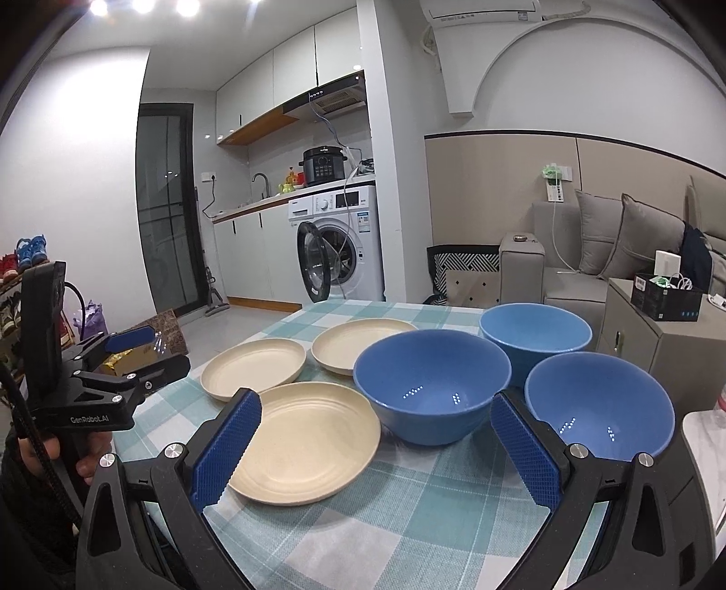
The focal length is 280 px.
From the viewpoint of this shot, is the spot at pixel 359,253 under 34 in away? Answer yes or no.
no

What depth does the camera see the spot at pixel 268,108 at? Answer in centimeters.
167.9 cm

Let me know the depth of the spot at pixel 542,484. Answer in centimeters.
6.3 cm

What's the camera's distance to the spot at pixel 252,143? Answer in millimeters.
2362 mm

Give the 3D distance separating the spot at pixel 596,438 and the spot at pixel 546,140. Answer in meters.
1.803 m

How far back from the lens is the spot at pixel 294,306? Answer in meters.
2.105 m

